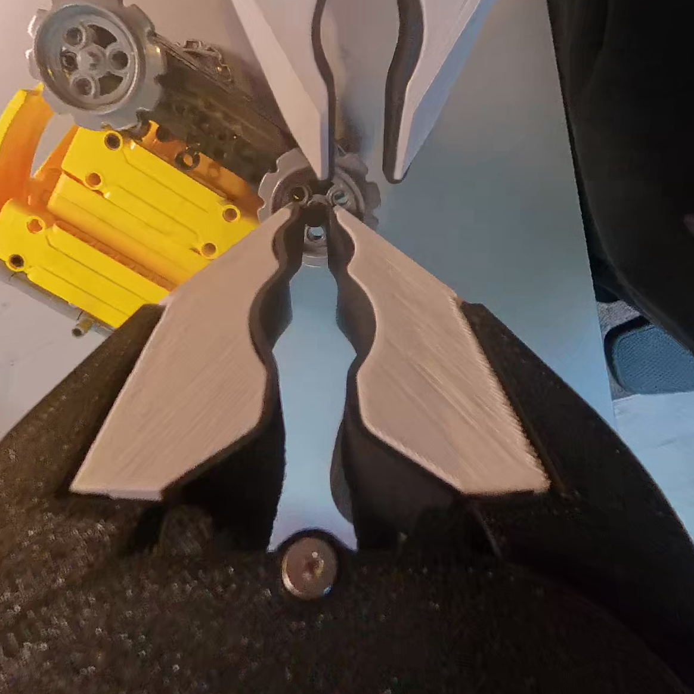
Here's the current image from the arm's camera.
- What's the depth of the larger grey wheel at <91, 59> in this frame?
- about 12.5 centimeters
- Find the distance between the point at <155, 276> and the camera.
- about 17.8 centimeters
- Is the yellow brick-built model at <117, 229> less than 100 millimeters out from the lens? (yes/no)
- no
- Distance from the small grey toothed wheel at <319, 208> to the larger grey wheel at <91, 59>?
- about 8.0 centimeters
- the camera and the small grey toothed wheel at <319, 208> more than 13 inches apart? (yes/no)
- no
